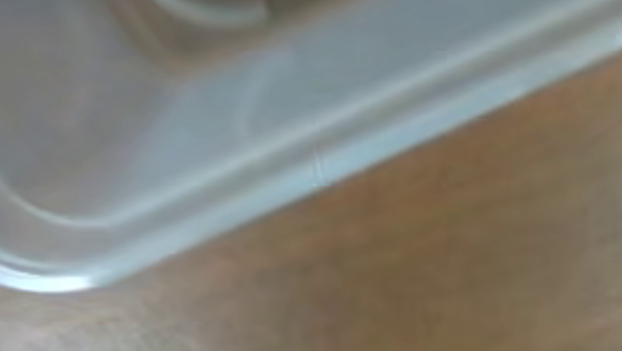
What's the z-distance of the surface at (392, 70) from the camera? 21.4 cm
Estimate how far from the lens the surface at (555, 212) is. 22.9 cm
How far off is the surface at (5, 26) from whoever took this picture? 21.7 cm
